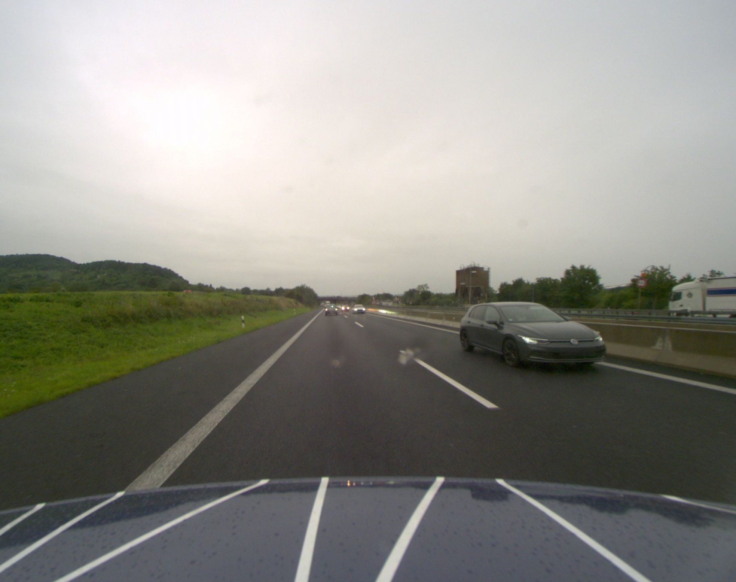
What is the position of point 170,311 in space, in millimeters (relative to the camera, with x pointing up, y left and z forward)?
(-1210, 12275, 19570)

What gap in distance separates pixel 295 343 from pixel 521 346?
8.96m

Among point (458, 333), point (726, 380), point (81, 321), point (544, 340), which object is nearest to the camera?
point (726, 380)

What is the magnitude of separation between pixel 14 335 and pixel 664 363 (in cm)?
1761

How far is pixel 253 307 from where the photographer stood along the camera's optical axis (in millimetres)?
42132

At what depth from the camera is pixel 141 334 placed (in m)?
14.7

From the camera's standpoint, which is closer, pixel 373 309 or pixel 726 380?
pixel 726 380

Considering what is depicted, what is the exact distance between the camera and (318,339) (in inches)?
627

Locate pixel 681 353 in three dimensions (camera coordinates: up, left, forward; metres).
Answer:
(-1.29, -6.31, 7.80)

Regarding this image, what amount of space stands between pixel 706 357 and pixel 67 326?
18536mm

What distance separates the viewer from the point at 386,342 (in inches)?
555

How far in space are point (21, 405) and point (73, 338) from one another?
8.10 meters

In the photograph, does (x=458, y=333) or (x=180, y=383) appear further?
(x=458, y=333)

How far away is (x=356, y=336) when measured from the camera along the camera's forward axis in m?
17.2

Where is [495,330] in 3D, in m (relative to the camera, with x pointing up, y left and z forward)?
(-1.03, -3.19, 9.20)

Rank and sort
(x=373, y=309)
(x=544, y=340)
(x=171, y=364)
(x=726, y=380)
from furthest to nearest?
(x=373, y=309) > (x=171, y=364) > (x=544, y=340) > (x=726, y=380)

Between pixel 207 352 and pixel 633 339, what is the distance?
12.5 meters

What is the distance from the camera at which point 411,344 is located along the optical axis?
13.4 metres

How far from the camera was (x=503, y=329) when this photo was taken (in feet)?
30.3

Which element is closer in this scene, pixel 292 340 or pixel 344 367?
pixel 344 367

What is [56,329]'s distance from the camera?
36.3 ft

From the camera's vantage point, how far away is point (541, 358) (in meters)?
8.58

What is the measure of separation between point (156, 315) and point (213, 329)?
4.91 metres
